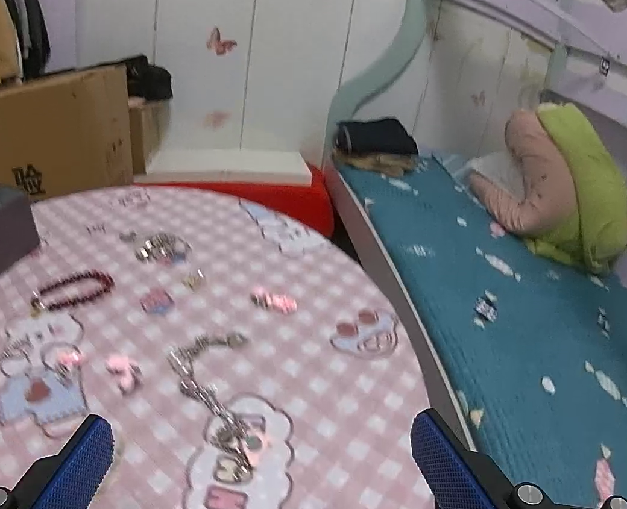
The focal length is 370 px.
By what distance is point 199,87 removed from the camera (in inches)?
56.19

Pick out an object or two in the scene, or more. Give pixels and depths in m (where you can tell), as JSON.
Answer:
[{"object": "dark red bead bracelet", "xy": [75, 286]}, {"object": "cardboard carton", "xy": [47, 127], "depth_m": 0.738}, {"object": "teal mattress", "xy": [535, 302], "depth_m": 0.922}]

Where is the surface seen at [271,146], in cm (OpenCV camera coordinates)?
(-17.7, -49.4, 164.4)

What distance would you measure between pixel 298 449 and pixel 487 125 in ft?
6.360

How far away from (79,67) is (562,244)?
6.600 ft

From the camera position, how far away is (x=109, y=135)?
35.51 inches

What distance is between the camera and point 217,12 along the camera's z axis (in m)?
1.262

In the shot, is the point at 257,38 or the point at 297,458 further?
the point at 257,38

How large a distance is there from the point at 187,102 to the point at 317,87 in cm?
55.5

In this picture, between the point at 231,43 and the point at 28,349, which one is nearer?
the point at 28,349

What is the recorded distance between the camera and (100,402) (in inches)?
7.68

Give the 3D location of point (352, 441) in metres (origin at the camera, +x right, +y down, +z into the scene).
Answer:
(0.027, 0.113, 0.208)

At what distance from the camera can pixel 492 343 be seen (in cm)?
73.6

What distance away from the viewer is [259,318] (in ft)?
0.940

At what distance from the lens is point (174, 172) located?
4.293 ft

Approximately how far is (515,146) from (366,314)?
4.543 ft

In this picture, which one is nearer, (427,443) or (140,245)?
(427,443)

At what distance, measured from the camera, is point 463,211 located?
1328 mm
